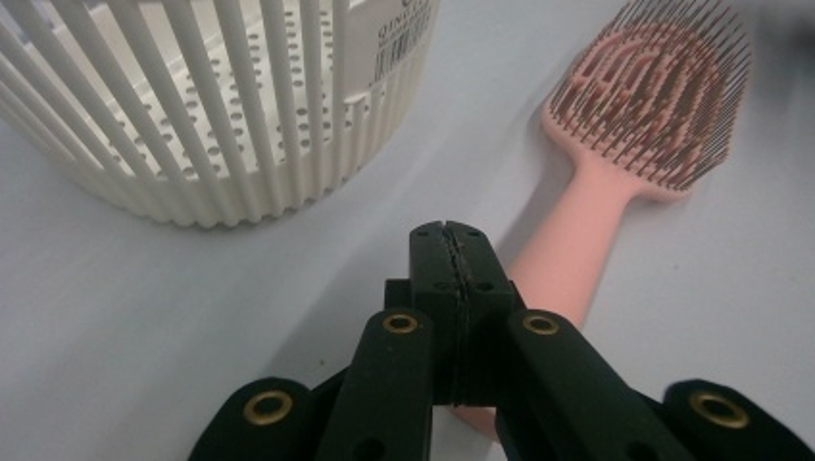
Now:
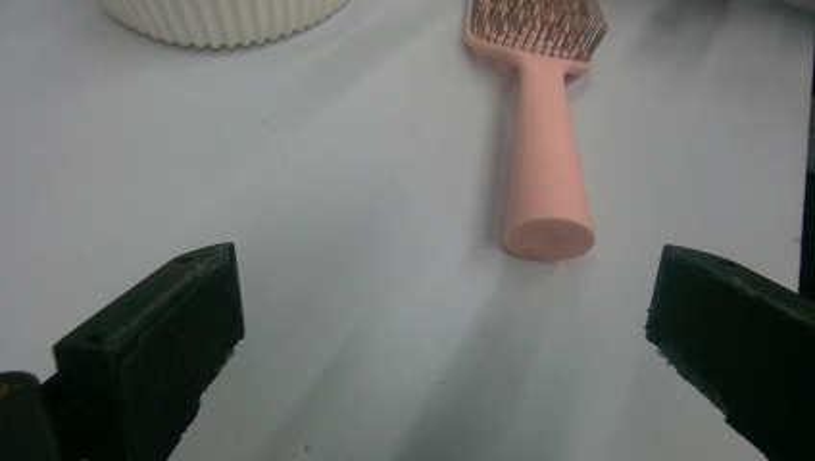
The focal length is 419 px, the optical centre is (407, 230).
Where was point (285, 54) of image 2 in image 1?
[329, 216]
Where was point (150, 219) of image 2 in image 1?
out of view
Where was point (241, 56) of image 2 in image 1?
[268, 228]
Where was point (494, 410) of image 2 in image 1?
out of view
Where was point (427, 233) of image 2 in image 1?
out of view
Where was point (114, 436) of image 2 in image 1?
on the gripper
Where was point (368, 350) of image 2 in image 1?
out of view
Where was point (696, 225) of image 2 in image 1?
out of view
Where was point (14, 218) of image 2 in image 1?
out of view
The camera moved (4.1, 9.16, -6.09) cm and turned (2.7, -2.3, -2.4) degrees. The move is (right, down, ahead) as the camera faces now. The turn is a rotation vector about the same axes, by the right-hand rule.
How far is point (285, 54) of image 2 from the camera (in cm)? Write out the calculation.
Match in image 1: (329, 216)
Lens distortion: small
With the camera's turn undone = (329, 216) rotated by (-2.7, 2.3, 2.4) degrees = (347, 233)
Parallax in y = 233 - 54 = 179 px
Pixels from centre = 233 - 230 = 3 px
Depth = (focal length * move down - pixels from centre * move ahead) / parallax = (419 * 9.16 - 3 * (-6.09)) / 179 = (3838.04 - (-18.27)) / 179 = 3856.31 / 179 = 21.5 cm
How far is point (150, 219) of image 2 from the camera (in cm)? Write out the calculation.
Match in image 1: out of view, so can't triangulate
Estimated depth ~ 15.3 cm
